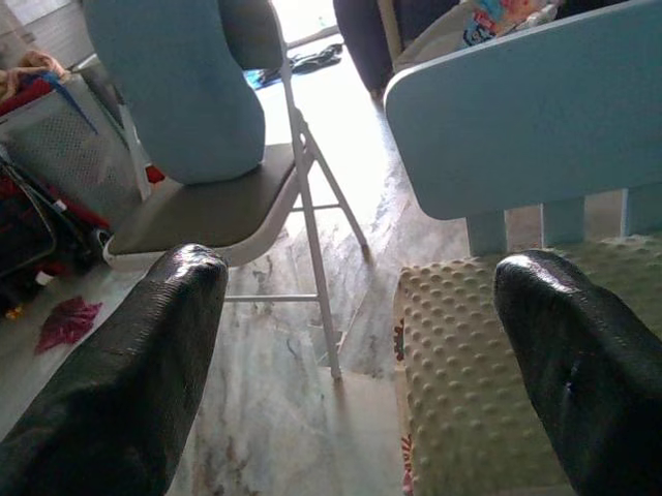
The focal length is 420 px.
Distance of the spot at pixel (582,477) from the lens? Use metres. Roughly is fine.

About 0.07 m from the camera.

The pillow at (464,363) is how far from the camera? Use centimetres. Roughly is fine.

It's roughly 42 cm from the lens.

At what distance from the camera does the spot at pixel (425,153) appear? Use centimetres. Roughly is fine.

Depth: 47 cm.

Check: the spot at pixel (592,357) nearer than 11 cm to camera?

yes

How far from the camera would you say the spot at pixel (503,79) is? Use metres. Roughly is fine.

The camera is 0.42 m from the spot at pixel (503,79).

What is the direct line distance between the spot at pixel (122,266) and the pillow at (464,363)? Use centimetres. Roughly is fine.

The distance is about 66 cm.

